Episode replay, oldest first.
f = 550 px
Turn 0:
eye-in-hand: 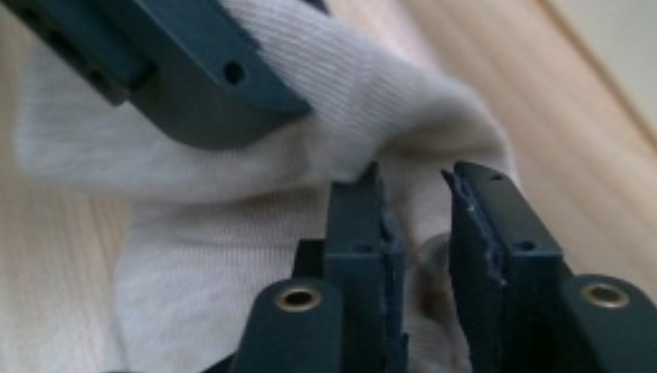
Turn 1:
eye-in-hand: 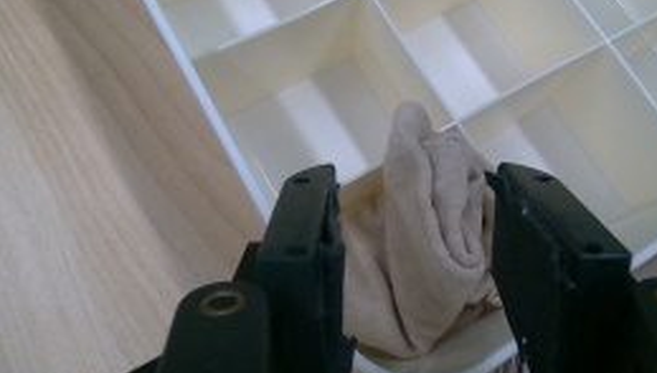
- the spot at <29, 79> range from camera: 0.22 m
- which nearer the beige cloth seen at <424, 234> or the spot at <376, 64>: The beige cloth seen at <424, 234>
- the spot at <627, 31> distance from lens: 0.18 m
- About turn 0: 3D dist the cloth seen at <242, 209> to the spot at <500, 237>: 0.06 m
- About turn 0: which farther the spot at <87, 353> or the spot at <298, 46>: The spot at <87, 353>
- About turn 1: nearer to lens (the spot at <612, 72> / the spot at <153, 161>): The spot at <612, 72>
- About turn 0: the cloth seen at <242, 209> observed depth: 0.11 m
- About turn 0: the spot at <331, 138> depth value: 0.08 m
